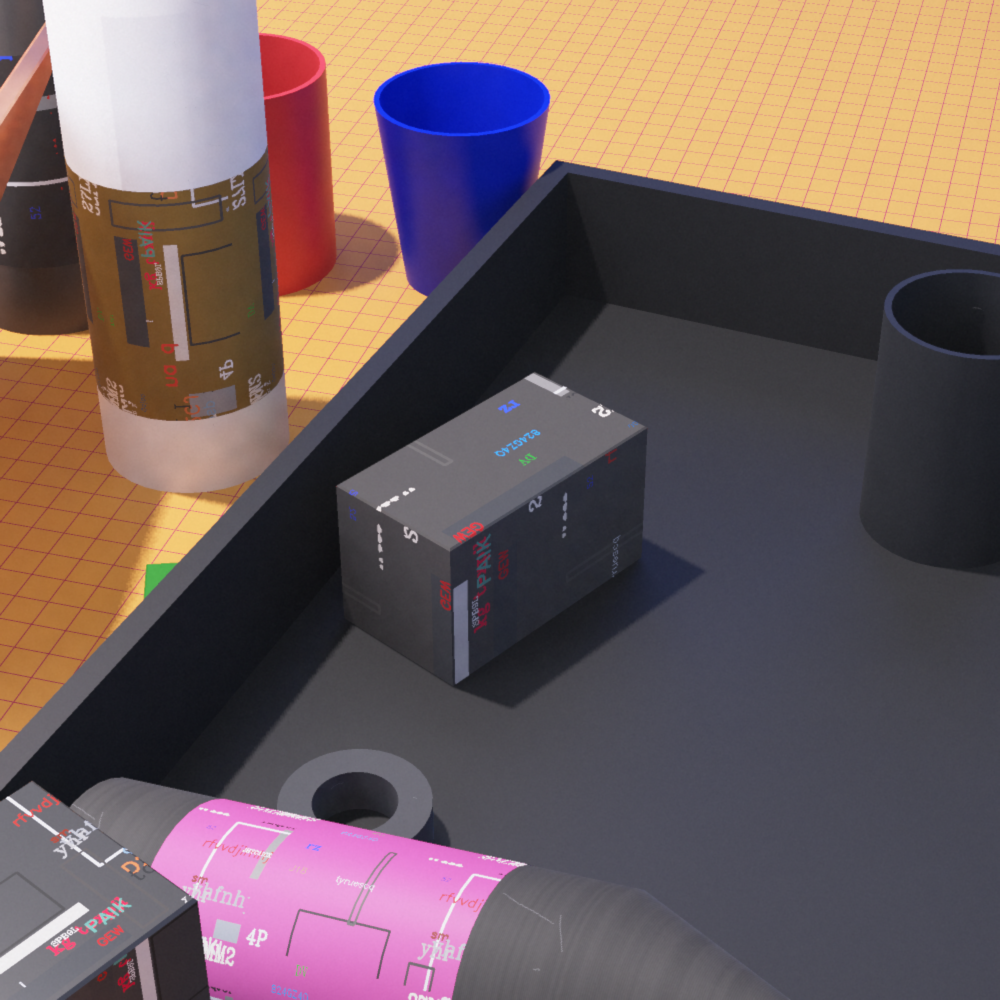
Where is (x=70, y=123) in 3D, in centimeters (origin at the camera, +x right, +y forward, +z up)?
(-18.1, 85.6, 15.8)

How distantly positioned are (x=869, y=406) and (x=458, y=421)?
24.2 cm

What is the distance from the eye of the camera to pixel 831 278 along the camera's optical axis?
1.02 meters

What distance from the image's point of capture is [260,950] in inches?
23.87

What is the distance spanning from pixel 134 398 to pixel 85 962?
50.5cm

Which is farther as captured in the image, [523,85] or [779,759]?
[523,85]

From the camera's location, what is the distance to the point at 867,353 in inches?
40.66

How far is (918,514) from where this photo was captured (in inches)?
34.70

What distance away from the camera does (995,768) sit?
788 mm

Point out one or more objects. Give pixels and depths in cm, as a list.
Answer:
- cup (457, 168): 103.0 cm

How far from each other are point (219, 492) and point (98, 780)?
0.23 metres

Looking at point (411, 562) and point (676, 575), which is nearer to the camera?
point (411, 562)

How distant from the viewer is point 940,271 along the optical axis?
2.916 ft

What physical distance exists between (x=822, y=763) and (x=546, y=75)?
2.185 feet

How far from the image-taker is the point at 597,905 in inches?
23.04

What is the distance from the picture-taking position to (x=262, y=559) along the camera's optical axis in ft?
2.69

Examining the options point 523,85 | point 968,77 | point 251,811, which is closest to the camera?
point 251,811

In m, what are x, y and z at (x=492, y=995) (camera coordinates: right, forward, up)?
(-0.002, 0.575, -0.140)
